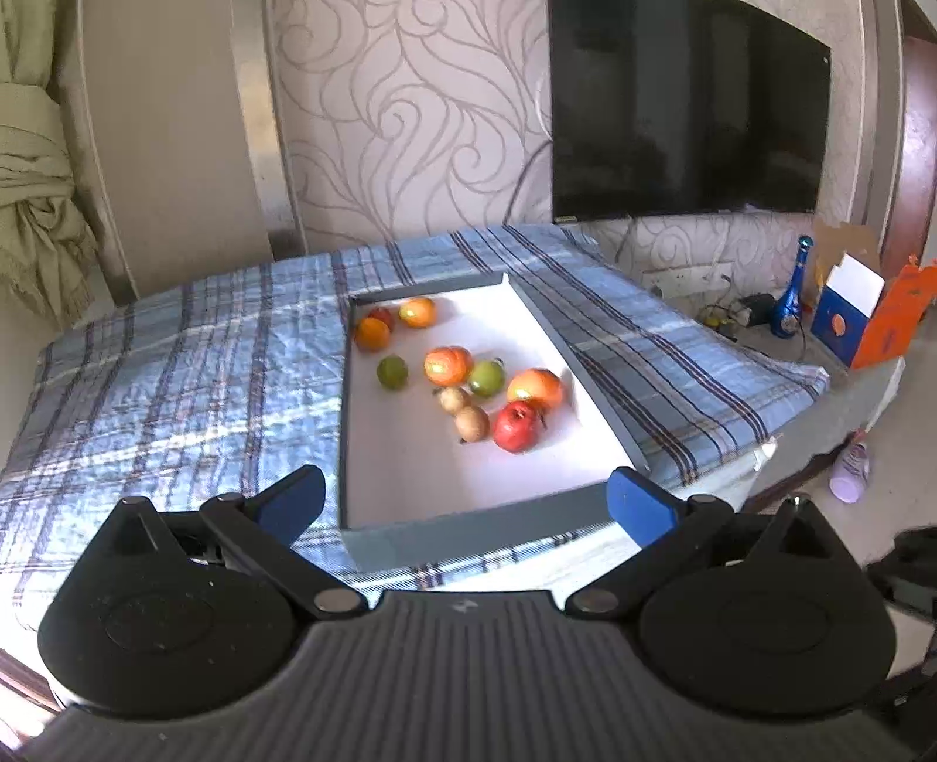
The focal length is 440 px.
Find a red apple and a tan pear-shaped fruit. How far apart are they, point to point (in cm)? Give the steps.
Red apple: pixel (516, 426), depth ≈ 28.3 cm
Tan pear-shaped fruit: pixel (471, 422), depth ≈ 30.2 cm
Gap across the image ≈ 2.9 cm
Depth gap = 30.2 − 28.3 = 1.9 cm
Total distance = √(gap across the image² + depth gap²) = √(2.9² + 1.9²) = 3.5 cm
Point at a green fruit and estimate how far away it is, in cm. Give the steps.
Pixel: (390, 372)
Edges: (386, 356), (399, 390)
Size in pixels = √((399 − 386)² + (390 − 356)²) = 36 px
Real size ≈ 3.1 cm
Depth = focal length × real size / size in pixels = 440 × 3.1 / 36 = 37.9 cm
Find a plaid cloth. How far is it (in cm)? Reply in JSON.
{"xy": [175, 381], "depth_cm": 41.4}
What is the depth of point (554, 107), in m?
0.64
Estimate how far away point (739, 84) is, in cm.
67.7
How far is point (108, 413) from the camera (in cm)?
37.3
